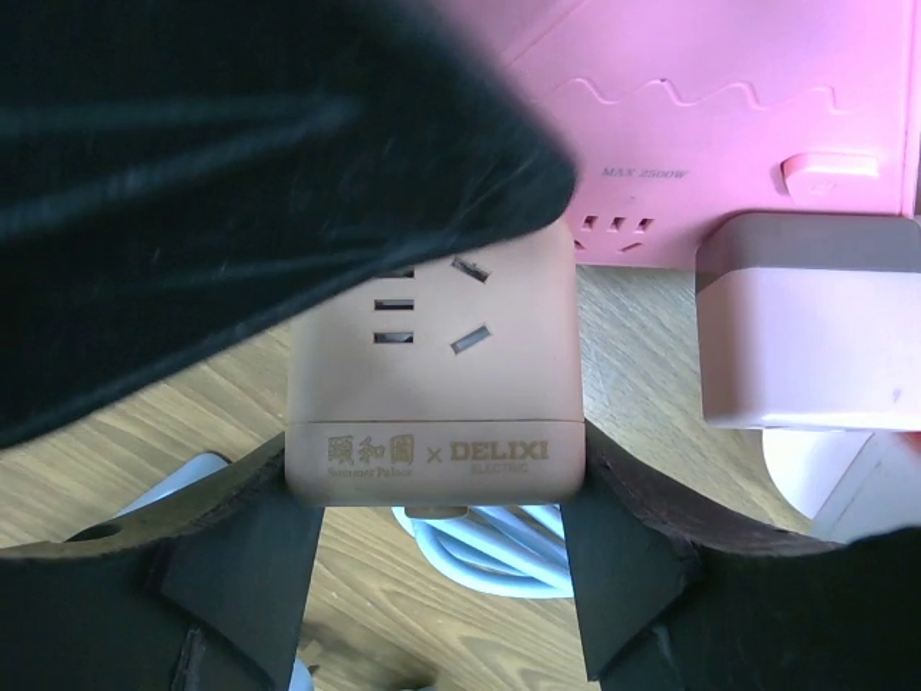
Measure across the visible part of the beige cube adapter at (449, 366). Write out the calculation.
Physical size ≈ 5.5 cm
Edges: (291, 373), (579, 362)
Size in pixels = sqrt((579 - 291)^2 + (373 - 362)^2) = 288 px
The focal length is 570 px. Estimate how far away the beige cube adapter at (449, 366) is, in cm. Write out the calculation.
Depth = focal length * physical size / size in pixels = 570 * 5.5 / 288 = 10.9 cm
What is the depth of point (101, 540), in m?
0.070
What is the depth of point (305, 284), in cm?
6.6
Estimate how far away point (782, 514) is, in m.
0.218
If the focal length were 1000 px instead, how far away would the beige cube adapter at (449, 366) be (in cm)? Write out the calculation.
Depth = focal length * physical size / size in pixels = 1000 * 5.5 / 288 = 19.1 cm
